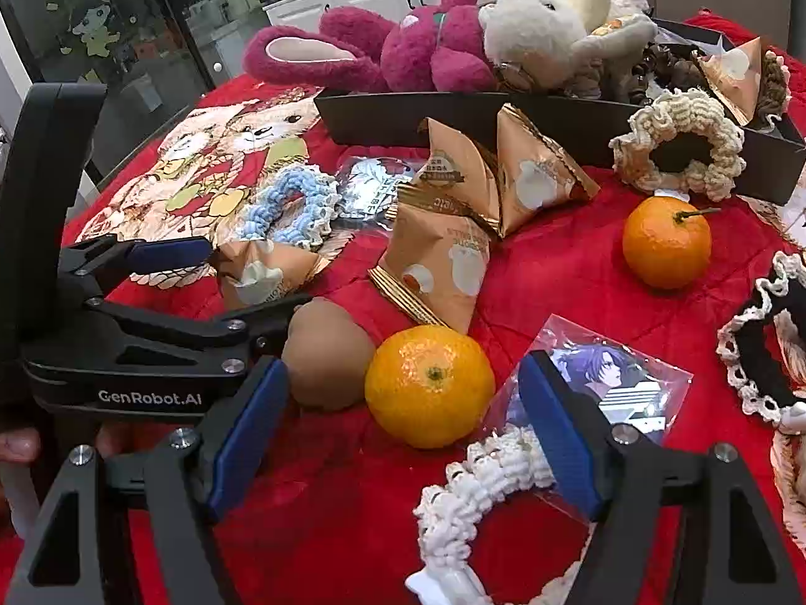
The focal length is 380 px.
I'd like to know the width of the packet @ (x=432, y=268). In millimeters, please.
Something like 38 mm.
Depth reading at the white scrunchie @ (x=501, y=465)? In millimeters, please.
Its depth is about 95 mm.
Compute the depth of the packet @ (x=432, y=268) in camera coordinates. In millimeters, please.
Depth: 140 mm.
